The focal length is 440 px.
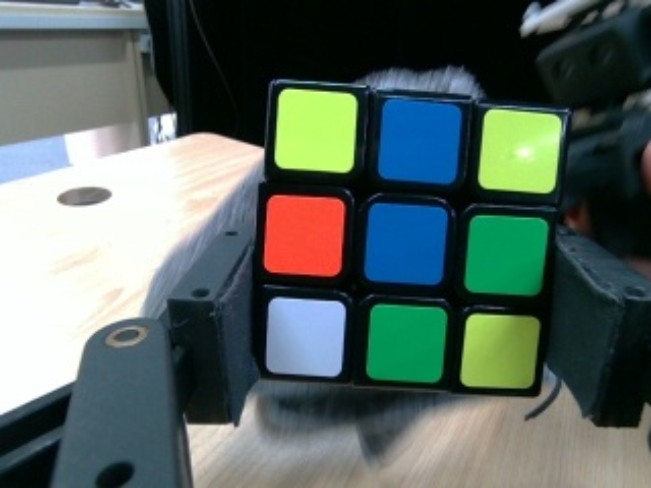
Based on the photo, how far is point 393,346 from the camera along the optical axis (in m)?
0.090

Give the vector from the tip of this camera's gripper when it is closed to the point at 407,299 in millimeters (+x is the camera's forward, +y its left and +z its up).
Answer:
(-24, -1, -4)

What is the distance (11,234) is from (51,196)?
0.272ft

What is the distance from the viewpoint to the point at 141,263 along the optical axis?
363mm

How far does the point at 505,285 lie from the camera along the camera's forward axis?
0.086 meters

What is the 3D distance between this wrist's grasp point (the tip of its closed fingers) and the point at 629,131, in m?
0.108

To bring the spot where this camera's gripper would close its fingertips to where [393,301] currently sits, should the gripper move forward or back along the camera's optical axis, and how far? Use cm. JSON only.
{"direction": "back", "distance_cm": 2.4}

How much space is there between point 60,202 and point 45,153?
137.4 cm

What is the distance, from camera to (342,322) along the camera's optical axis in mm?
90

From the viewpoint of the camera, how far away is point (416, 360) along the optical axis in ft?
0.296

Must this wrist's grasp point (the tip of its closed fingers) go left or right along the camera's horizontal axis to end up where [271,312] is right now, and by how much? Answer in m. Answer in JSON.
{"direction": "left", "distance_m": 0.027}

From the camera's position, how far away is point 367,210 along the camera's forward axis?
0.088 metres

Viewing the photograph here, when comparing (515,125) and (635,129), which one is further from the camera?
(635,129)

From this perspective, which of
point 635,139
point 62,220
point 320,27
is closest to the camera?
point 635,139

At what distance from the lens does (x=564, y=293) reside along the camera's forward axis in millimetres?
81

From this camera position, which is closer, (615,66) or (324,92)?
(324,92)

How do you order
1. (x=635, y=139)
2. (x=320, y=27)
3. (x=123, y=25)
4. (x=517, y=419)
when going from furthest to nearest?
(x=123, y=25) > (x=320, y=27) > (x=517, y=419) > (x=635, y=139)

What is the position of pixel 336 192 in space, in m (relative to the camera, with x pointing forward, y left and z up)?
(0.088, -0.002, 0.010)

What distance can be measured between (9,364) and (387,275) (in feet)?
0.880

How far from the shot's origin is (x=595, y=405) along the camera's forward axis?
2.86 inches

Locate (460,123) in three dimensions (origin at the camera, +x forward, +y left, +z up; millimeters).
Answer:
(83, -26, 23)

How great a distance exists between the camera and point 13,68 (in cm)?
141.3

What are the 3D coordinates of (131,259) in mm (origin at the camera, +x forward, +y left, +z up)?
(368, 158, -12)

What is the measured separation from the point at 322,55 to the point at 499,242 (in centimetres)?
131.8

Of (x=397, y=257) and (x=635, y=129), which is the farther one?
(x=635, y=129)

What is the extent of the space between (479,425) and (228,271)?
0.704ft
